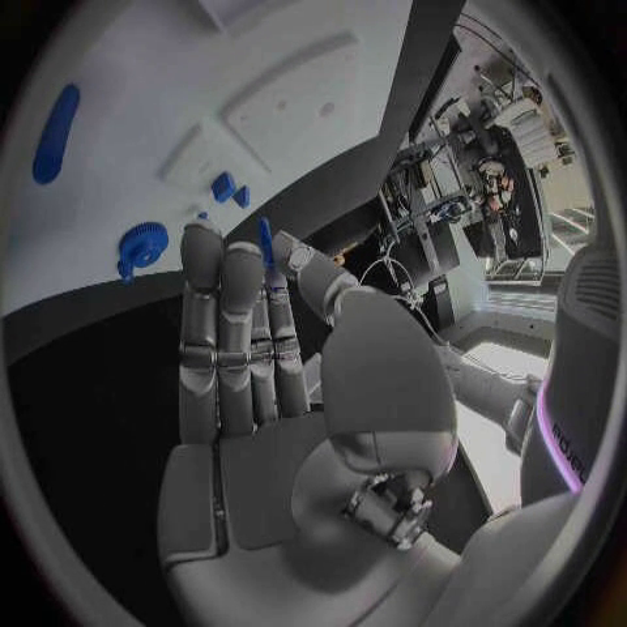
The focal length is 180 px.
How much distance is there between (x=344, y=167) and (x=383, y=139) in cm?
8.2

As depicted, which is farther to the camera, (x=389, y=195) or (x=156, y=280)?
(x=389, y=195)

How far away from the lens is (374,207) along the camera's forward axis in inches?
48.35

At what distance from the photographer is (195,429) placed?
6.7 cm

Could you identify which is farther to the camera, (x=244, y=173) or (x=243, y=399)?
(x=244, y=173)

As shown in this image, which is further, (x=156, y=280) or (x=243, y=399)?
(x=156, y=280)

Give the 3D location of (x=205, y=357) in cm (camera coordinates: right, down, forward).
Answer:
(-5.0, 1.7, 7.4)

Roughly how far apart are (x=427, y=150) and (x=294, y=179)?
1.242 m

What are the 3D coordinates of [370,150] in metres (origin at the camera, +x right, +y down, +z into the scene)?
(0.107, -0.227, 0.247)

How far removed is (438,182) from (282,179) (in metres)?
3.359

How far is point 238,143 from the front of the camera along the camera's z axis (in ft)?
0.406

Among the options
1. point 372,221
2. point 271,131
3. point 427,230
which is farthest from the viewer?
point 372,221

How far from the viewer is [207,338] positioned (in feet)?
0.248

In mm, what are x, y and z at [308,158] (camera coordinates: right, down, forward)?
(0, -167, 203)

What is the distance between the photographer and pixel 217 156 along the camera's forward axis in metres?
0.124

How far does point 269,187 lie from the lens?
0.745ft

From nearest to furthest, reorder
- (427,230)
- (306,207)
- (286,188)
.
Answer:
(286,188) < (306,207) < (427,230)

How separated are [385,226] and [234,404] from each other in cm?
136.2

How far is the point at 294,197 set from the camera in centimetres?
30.5

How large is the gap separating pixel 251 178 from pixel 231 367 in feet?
0.610

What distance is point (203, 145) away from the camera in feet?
0.343

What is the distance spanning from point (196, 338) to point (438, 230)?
1.489 meters

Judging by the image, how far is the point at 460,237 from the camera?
2469 millimetres
